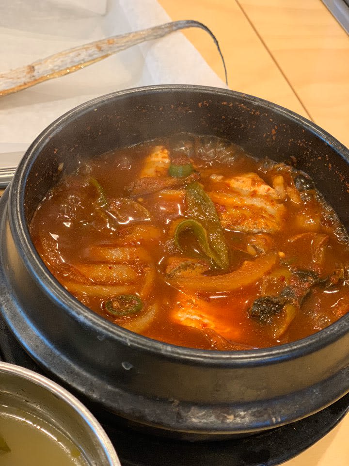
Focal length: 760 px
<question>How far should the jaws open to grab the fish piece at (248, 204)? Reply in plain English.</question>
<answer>I'd put it at 3 cm.</answer>
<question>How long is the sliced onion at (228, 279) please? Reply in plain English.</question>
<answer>About 5 cm, I think.</answer>
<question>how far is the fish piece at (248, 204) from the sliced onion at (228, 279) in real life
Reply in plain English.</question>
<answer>Estimated: 5 cm.</answer>
